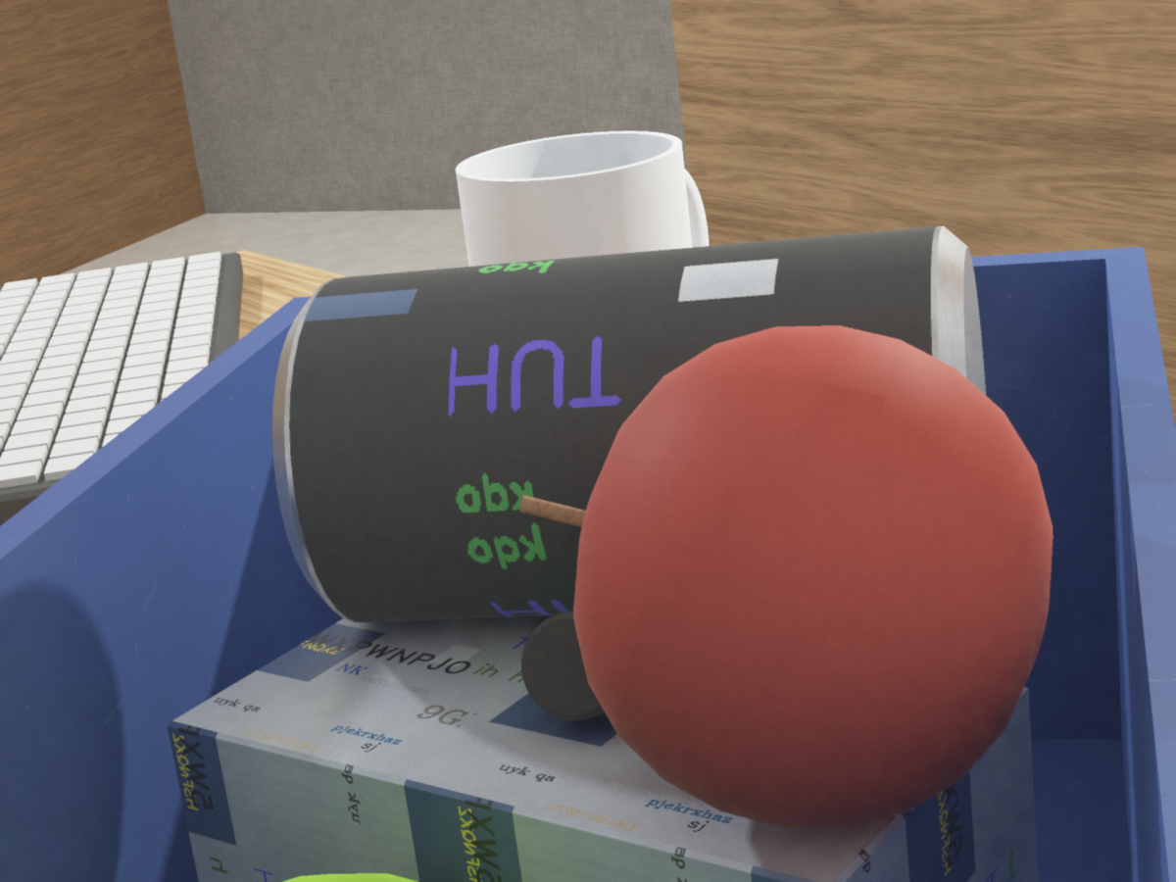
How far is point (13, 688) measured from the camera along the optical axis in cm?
33.6

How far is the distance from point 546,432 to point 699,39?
0.962 meters

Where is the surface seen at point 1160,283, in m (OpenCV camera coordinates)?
(0.293, -0.080, 1.016)

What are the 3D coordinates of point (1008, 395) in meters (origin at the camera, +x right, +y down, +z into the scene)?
(0.095, -0.010, 0.447)

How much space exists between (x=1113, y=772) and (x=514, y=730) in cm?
18.2

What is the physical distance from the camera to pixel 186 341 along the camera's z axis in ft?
2.859

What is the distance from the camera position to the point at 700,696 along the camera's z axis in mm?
261

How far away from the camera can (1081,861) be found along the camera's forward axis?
422 millimetres

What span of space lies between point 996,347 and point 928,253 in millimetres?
115

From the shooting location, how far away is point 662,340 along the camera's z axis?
0.336 metres

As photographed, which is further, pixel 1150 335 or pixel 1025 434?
pixel 1025 434

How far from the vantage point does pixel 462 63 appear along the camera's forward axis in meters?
4.529

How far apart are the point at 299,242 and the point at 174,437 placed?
13.732 ft

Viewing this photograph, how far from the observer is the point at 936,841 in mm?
304

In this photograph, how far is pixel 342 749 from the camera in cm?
33.5

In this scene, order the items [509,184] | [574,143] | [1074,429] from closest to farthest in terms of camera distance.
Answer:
[1074,429]
[509,184]
[574,143]

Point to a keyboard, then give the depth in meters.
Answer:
(102,358), 0.861 meters
